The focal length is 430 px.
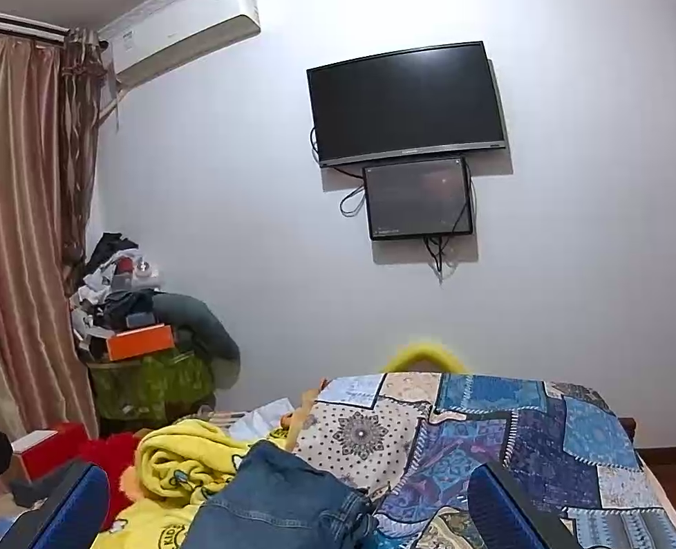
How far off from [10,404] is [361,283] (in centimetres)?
157.0

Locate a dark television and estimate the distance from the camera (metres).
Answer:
(406, 102), 1.537 metres

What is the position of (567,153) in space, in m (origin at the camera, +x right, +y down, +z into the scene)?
(0.882, -0.492, 1.422)

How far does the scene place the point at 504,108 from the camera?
1.483m

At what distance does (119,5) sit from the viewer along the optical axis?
1.820 m

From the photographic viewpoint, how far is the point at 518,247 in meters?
1.524

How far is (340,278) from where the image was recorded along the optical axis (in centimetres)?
176.1

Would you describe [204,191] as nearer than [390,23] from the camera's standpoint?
No

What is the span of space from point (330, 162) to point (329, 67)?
41.8 centimetres

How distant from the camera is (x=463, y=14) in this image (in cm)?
147.9

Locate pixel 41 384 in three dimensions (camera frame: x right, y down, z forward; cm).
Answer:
(-128.4, 43.4, 147.9)

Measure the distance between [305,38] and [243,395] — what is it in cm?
170.0

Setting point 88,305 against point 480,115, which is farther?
point 88,305

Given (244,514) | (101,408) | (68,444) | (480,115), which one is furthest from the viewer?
(101,408)

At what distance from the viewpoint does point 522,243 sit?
1.518m

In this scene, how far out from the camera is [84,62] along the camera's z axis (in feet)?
6.146

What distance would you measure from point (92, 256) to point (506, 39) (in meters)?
2.230

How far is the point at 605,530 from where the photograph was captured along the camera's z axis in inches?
18.62
